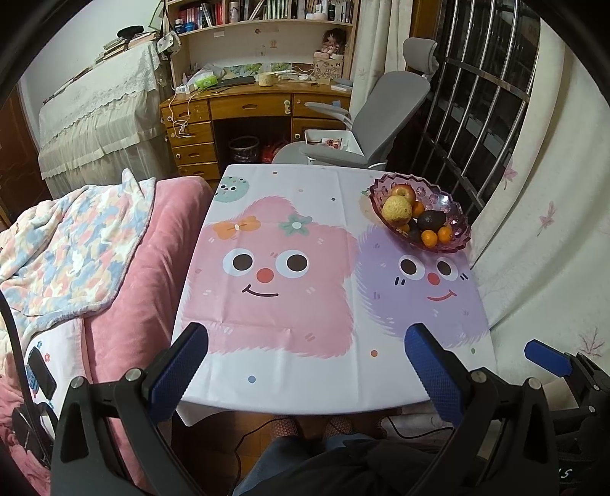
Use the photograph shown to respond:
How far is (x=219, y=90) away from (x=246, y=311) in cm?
133.1

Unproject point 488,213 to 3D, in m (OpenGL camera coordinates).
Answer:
(0.414, 0.102, -0.396)

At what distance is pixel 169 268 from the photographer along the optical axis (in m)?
0.640

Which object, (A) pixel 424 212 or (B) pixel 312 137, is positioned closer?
(A) pixel 424 212

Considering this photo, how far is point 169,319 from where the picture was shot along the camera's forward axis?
1.956 feet

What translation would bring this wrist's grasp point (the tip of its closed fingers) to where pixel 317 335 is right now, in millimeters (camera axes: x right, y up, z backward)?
(24, -97, -260)

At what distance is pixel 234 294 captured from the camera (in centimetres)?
42.9

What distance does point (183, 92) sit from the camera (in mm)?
1108

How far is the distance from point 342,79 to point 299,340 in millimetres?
1475

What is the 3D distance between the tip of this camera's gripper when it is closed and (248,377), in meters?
0.279

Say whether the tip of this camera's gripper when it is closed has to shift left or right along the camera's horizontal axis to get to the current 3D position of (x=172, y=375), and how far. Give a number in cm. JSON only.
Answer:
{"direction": "left", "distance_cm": 5.3}

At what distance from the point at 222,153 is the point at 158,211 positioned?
0.918 metres

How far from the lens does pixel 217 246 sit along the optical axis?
0.492 metres

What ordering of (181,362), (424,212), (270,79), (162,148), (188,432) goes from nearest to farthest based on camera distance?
(181,362) → (424,212) → (188,432) → (270,79) → (162,148)

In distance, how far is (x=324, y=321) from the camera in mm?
406

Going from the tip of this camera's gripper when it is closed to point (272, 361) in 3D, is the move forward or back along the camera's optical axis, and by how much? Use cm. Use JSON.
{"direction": "forward", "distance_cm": 23.0}

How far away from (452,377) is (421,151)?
1.091 meters

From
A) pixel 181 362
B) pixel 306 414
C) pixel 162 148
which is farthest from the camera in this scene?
pixel 162 148

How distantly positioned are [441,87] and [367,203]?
67.6 cm

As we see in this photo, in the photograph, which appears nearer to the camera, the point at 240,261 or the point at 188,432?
the point at 240,261

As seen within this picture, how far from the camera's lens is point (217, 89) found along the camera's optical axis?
1.096 meters

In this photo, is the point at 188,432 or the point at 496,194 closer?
the point at 496,194

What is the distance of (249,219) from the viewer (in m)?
0.541

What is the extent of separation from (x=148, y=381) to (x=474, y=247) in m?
0.625

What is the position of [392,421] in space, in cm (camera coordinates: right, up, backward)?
(35.3, -64.6, -72.3)

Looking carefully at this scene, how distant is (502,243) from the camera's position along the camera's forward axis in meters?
0.380

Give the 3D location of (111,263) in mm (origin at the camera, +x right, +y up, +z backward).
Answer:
(-629, -15, -577)
